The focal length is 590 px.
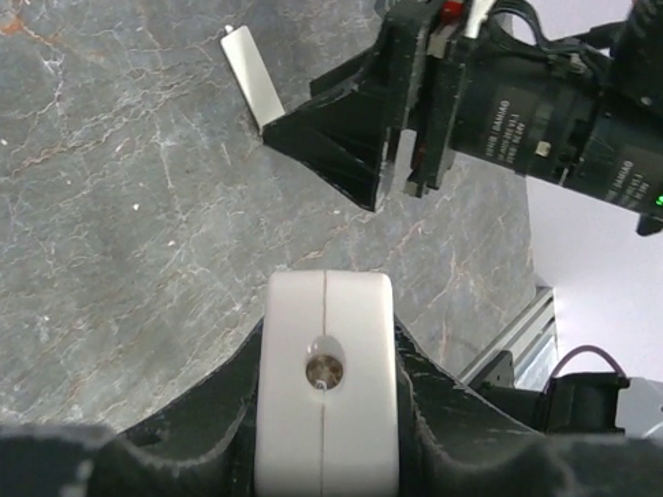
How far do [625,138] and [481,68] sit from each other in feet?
0.218

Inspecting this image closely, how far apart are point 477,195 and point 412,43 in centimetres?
39.9

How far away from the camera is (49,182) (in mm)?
238

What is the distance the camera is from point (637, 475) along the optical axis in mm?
33

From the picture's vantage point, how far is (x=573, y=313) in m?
0.820

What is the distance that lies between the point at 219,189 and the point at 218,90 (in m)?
0.052

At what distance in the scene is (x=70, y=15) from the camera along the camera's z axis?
0.245 meters

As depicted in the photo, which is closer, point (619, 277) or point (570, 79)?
point (570, 79)

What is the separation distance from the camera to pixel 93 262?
0.254m

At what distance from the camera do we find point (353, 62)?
0.329 metres

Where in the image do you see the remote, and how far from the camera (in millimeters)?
[326,402], 83 millimeters

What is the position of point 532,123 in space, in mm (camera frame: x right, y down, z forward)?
(87, -54, 252)

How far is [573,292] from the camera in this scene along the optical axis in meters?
0.813

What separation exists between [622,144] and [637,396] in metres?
0.317

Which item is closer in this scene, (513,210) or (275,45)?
(275,45)

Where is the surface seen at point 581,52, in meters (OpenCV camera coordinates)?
(0.111, -0.087, 0.257)

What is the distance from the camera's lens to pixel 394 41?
23.6cm
